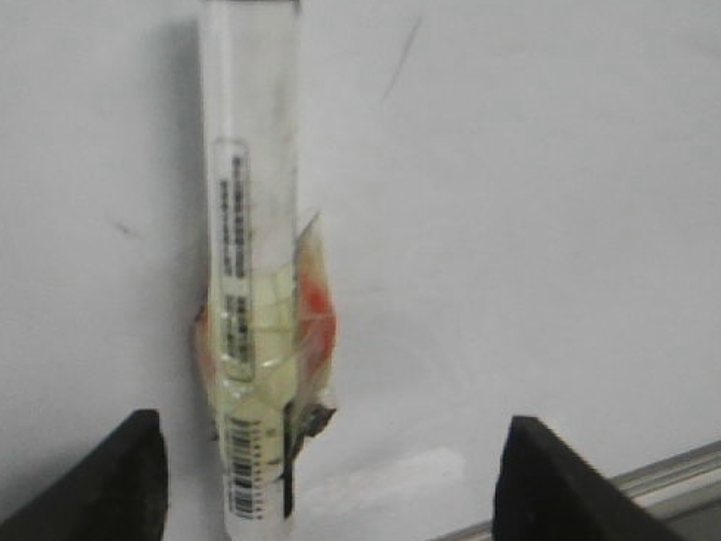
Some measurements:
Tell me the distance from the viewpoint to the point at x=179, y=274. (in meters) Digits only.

0.148

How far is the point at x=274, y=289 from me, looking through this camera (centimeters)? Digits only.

13.0

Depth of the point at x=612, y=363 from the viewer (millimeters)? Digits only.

197

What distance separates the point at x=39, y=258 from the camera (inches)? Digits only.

5.4

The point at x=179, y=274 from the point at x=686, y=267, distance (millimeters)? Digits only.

129

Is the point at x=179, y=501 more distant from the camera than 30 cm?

No

